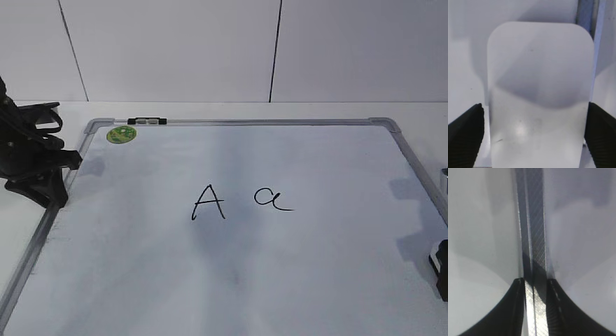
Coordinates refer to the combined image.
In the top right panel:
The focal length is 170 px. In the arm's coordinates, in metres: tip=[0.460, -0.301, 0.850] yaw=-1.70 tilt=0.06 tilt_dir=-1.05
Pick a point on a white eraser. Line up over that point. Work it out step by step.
White eraser: at (539, 70)
Spot straight below the gripper: (533, 113)
Error right in the image: about 0.003 m
Error up in the image: about 0.035 m
Image right, in the arm's axes = (cos(yaw), sin(yaw)) = (cos(-1.70), sin(-1.70)) = (-0.129, -0.992)
Image up, in the arm's axes = (-sin(yaw), cos(yaw)) = (0.992, -0.129)
Move = error right * image right + error up * image up = 0.003 * (-0.129, -0.992) + 0.035 * (0.992, -0.129) = (0.034, -0.007) m
Target = tip + move = (0.460, -0.301) + (0.034, -0.007) = (0.494, -0.308) m
Distance to move = sqrt(0.034^2 + (-0.007)^2) = 0.035 m
Lined up to begin with (within 0.02 m)? 0.035 >= 0.02, so no
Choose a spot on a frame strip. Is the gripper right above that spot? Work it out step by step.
Frame strip: at (585, 10)
Spot straight below the gripper: (533, 113)
Error right in the image: about 0.036 m
Error up in the image: about 0.067 m
Image right, in the arm's axes = (cos(yaw), sin(yaw)) = (cos(-1.70), sin(-1.70)) = (-0.129, -0.992)
Image up, in the arm's axes = (-sin(yaw), cos(yaw)) = (0.992, -0.129)
Move = error right * image right + error up * image up = 0.036 * (-0.129, -0.992) + 0.067 * (0.992, -0.129) = (0.062, -0.044) m
Target = tip + move = (0.460, -0.301) + (0.062, -0.044) = (0.522, -0.345) m
Distance to move = sqrt(0.062^2 + (-0.044)^2) = 0.076 m
Lined up (within 0.02 m)? 0.076 >= 0.02, so no
